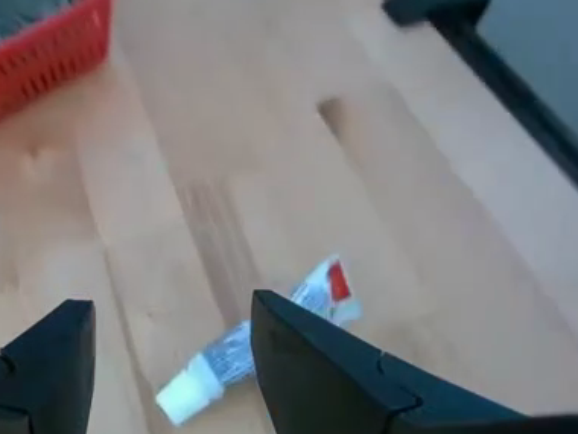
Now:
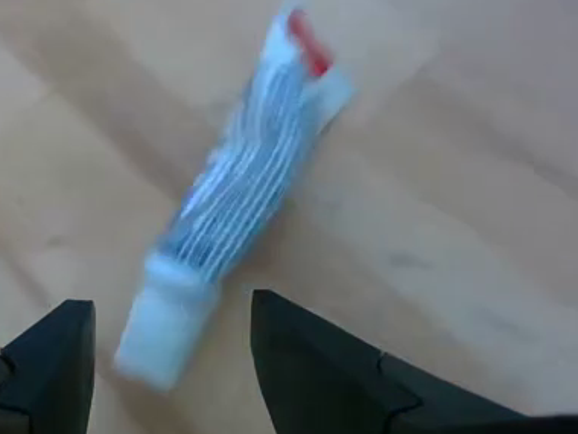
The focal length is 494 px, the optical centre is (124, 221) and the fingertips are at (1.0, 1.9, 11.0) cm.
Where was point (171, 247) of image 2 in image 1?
[210, 356]
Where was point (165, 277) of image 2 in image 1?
[201, 369]
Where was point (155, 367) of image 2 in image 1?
[174, 415]
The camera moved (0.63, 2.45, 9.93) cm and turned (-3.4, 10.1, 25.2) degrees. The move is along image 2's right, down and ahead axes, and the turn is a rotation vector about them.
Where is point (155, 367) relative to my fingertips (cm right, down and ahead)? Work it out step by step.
In image 1: (174, 415)
Lens distortion: small
Without the rotation = (174, 415) rotated by (3.4, -10.1, -25.2) degrees = (158, 360)
Parallax in y = 360 - 367 = -7 px, too small to triangulate
Depth by eye ≈ 11.7 cm
Right of the camera = (x - centre x) * depth / focal length = (155 - 124) * 11.7 / 494 = 0.7 cm
Down from the camera = (y - centre y) * depth / focal length = (367 - 221) * 11.7 / 494 = 3.5 cm
From the fingertips = (right, down, depth) - fingertips = (0.7, 3.5, 11.7) - (1.0, 1.9, 11.0) = (-0.3, 1.6, 0.7) cm
Between the fingers? maybe
